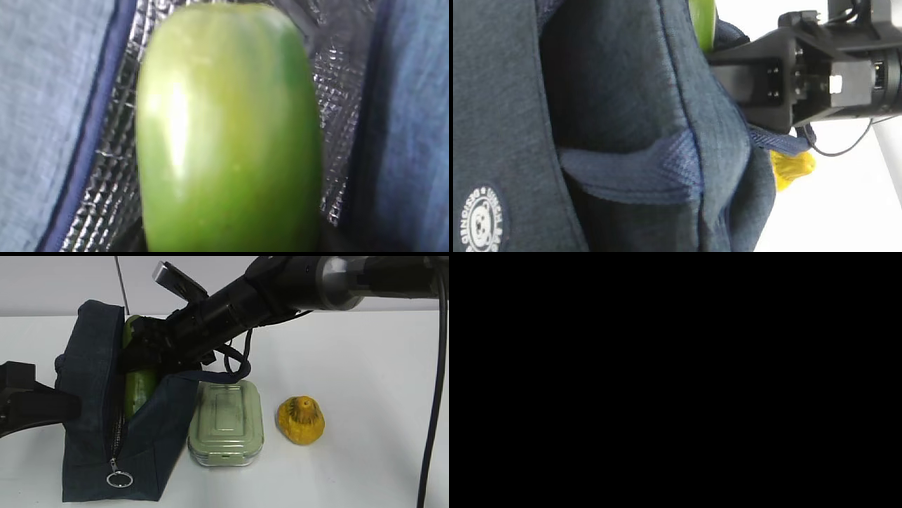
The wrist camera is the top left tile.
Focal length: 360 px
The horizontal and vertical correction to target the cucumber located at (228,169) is 0.1 cm left and 4.1 cm up.
